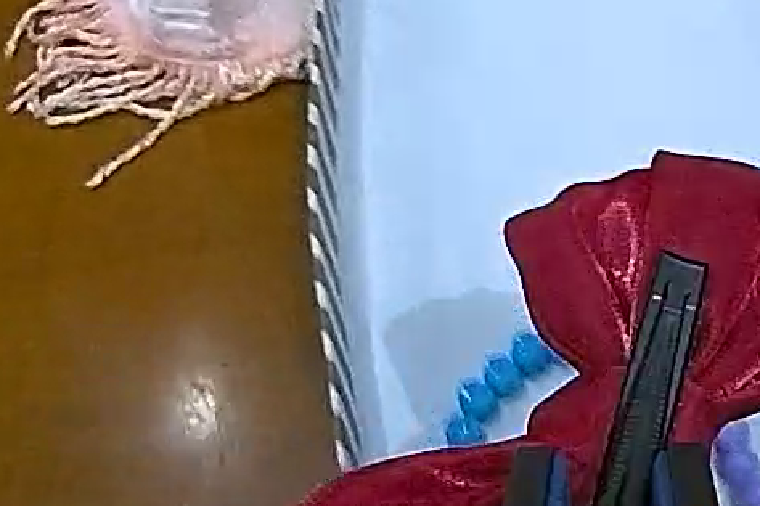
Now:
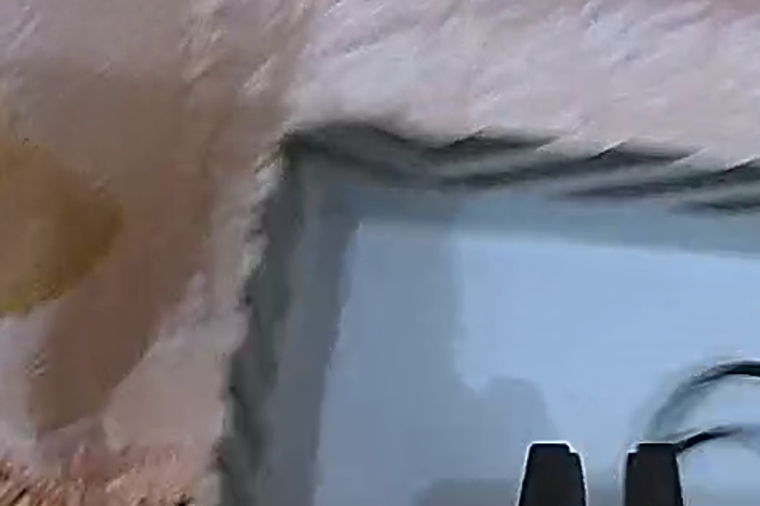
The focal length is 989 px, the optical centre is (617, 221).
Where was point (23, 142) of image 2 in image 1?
out of view
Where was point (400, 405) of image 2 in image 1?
[406, 1]
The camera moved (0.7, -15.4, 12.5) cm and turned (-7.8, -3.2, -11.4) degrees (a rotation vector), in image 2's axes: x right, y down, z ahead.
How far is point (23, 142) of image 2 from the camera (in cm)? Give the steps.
Match in image 1: out of view, so can't triangulate
Estimated depth ≈ 12.6 cm
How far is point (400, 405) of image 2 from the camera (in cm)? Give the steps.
Match in image 1: (406, 1)
Lens distortion: too large to triangulate
Estimated depth ≈ 17.0 cm
